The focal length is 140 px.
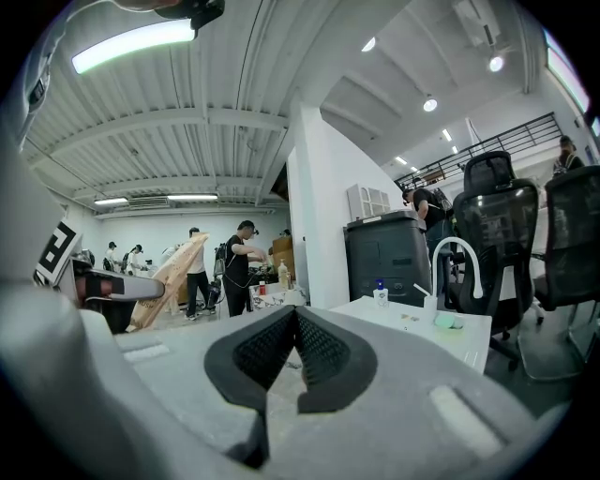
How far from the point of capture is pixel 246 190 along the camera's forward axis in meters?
3.651

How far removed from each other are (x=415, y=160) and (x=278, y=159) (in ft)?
19.487

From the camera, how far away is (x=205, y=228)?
390.1cm

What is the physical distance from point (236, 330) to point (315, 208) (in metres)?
0.991

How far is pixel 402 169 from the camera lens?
498.9cm

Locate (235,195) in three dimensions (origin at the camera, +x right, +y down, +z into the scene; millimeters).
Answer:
(-1743, -1167, 3748)

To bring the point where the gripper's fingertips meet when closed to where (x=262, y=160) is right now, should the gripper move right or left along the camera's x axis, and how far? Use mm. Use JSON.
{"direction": "left", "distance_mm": 678}

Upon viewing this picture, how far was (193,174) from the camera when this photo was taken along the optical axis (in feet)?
8.537

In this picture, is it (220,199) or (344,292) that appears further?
(220,199)

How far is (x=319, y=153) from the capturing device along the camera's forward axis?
3.634 feet

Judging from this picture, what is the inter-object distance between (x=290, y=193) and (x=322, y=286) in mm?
1515

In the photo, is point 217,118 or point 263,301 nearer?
point 263,301

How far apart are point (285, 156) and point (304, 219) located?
1544 millimetres

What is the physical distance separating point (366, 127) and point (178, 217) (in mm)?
7596

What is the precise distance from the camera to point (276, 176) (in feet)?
9.083

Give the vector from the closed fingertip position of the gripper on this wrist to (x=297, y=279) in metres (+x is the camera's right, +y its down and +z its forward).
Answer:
(0.010, 0.547, 1.809)

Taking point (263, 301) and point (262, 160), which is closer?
point (263, 301)

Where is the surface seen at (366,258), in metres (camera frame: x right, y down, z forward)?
(0.505, 0.159, 0.976)

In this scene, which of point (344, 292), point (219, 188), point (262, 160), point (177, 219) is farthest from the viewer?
point (177, 219)

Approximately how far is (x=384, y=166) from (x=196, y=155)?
687.3 cm

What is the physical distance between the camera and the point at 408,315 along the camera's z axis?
52.2 cm

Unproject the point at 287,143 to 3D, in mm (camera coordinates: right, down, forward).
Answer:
(-146, -1351, 1848)

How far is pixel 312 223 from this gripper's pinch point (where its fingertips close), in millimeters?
962

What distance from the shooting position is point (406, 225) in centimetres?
77.4

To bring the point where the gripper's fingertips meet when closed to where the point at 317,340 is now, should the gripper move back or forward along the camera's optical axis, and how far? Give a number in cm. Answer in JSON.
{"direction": "back", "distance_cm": 2.9}

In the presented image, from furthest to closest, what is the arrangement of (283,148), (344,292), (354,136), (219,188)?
(354,136)
(219,188)
(283,148)
(344,292)

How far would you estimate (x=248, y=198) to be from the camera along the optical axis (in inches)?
160.31
